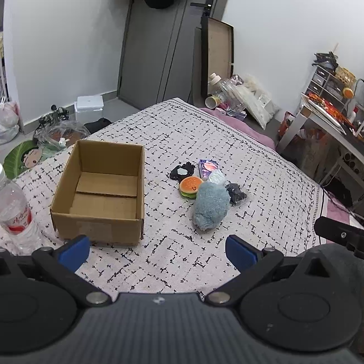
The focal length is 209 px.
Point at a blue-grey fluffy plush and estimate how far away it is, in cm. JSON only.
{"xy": [210, 206], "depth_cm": 39.2}
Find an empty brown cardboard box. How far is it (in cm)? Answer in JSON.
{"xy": [102, 193], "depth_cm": 45.4}
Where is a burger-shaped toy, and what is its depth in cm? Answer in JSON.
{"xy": [191, 186], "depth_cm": 48.3}
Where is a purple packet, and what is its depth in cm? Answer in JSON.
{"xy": [207, 168], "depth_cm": 54.9}
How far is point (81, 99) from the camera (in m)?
1.379
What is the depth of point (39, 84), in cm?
111.7
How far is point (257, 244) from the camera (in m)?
0.418
